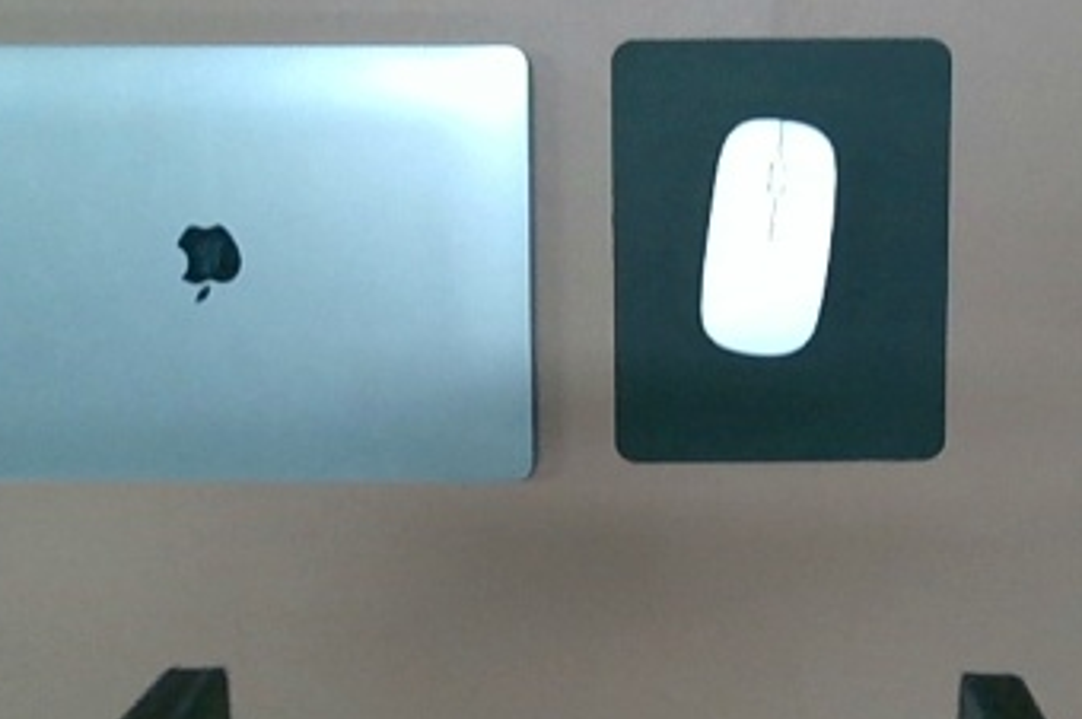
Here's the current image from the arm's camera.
> What would you say the width of the white mouse seen at 774,173 is? No need to be exact.
~6 centimetres
> Tell me how long the white mouse seen at 774,173 is, end to end. No need to be exact.
~12 centimetres
> Looking at this photo, what's the depth of the silver laptop seen at 195,262? No need to be exact.
~59 centimetres
> dist the white mouse seen at 774,173 to the silver laptop seen at 195,262? No need to be exact.
~28 centimetres
